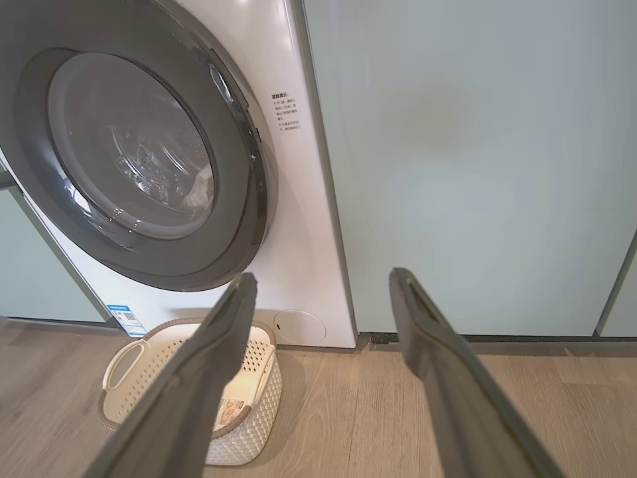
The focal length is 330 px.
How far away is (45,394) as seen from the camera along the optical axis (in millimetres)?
762

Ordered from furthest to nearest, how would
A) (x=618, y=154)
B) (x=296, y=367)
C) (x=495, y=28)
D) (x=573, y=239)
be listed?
1. (x=296, y=367)
2. (x=573, y=239)
3. (x=618, y=154)
4. (x=495, y=28)

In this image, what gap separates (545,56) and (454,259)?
281 mm

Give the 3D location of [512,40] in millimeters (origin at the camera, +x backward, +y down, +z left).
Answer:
(-324, -207, -202)

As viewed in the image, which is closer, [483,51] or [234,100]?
[483,51]

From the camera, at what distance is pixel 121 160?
54.0cm

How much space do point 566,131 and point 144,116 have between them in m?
0.559

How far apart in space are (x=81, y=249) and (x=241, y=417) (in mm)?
443

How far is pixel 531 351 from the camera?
2.016ft

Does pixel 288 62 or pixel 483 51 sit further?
pixel 288 62

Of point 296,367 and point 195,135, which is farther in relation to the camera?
point 296,367

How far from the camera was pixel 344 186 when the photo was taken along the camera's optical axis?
462mm

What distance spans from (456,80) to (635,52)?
0.585ft

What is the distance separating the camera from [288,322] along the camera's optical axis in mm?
659

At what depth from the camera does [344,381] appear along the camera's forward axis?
64.4 cm

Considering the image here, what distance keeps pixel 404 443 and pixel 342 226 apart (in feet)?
1.227

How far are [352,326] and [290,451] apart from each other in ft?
0.783

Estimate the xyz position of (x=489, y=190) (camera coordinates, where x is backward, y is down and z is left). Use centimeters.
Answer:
(-42.3, -6.5, -22.6)

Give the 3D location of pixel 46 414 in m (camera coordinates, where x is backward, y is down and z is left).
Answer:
(-0.711, 0.396, 0.612)

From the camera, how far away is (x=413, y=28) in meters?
0.336

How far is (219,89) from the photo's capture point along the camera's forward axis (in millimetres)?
373

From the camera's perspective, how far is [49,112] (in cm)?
49.9

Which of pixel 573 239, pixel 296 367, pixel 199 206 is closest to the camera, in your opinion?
pixel 573 239
